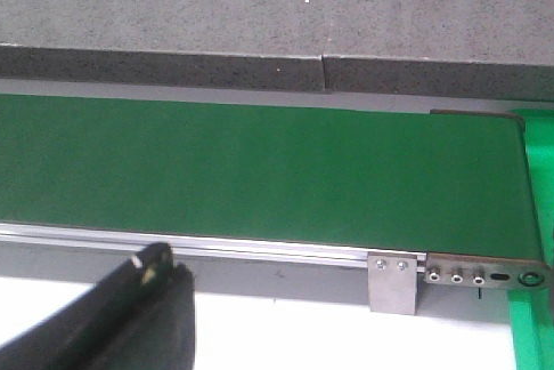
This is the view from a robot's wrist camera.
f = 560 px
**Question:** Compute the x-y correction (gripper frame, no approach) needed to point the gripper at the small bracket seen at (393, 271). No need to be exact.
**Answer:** Right: 2cm, then down: 16cm.

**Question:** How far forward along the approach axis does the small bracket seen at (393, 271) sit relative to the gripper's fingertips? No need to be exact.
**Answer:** 23cm.

